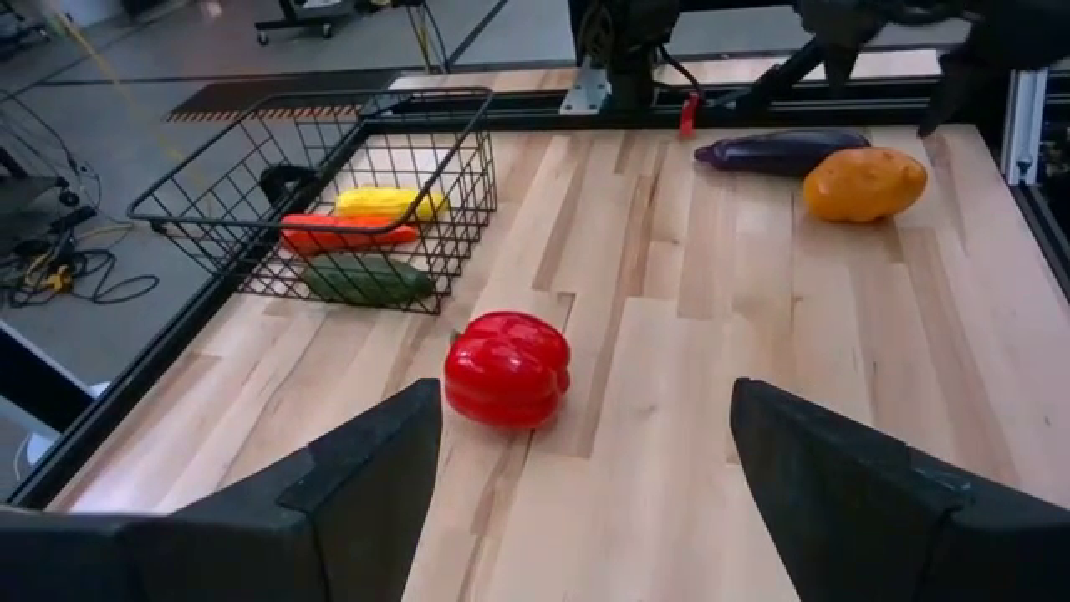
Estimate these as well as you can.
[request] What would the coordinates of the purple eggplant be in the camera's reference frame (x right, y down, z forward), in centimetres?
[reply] (23.9, -15.1, 53.2)
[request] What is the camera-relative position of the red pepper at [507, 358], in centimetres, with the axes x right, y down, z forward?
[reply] (-2.1, 3.4, 35.5)
